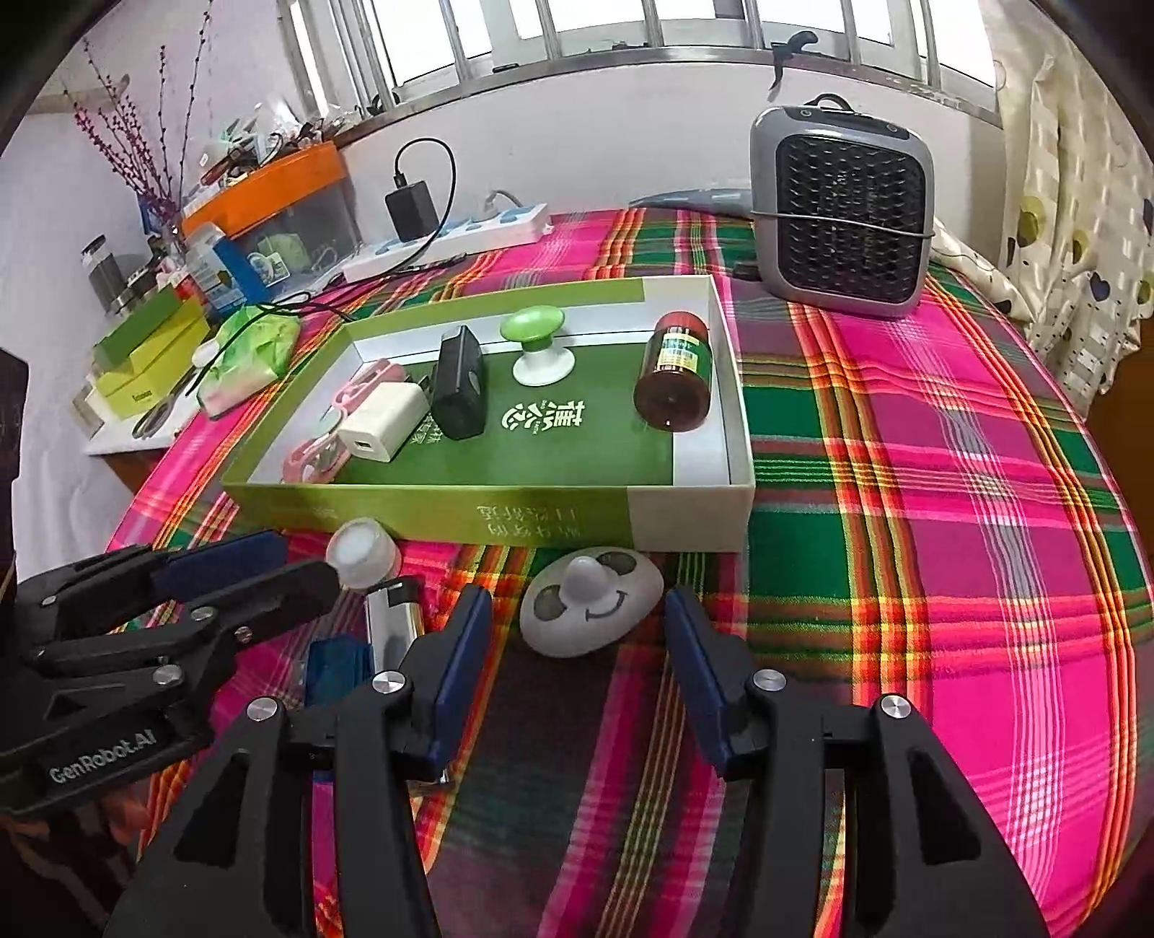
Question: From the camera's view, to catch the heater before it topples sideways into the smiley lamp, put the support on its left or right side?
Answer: left

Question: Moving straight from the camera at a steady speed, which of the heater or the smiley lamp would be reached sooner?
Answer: the smiley lamp

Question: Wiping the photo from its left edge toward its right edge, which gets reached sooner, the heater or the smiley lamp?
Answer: the smiley lamp

